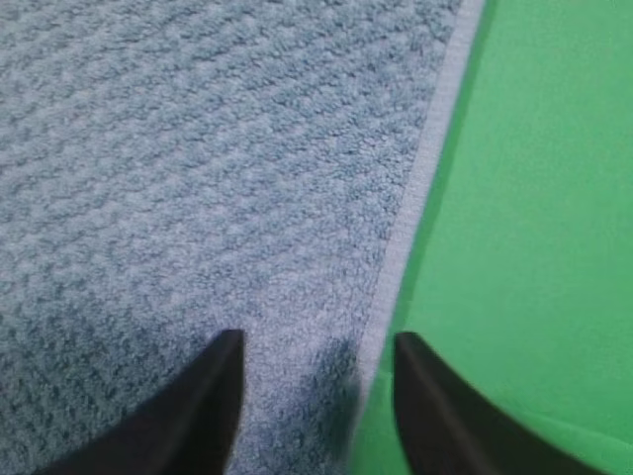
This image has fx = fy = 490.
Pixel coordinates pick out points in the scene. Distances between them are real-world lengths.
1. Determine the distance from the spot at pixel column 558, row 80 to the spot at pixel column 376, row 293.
8.9cm
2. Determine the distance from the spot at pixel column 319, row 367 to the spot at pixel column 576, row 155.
10.5cm
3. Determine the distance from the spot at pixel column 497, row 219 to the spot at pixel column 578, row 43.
6.1cm
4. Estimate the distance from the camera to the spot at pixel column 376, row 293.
14.9cm
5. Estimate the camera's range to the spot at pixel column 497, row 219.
15.9cm
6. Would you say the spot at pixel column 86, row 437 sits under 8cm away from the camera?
no
